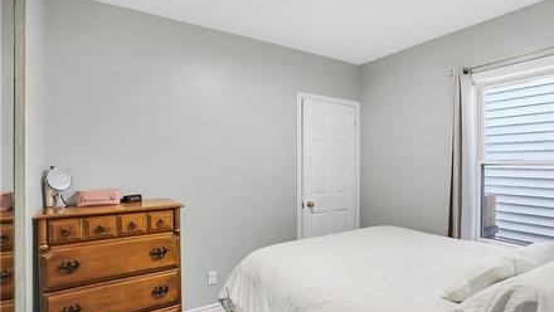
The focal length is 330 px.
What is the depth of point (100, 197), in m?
2.207
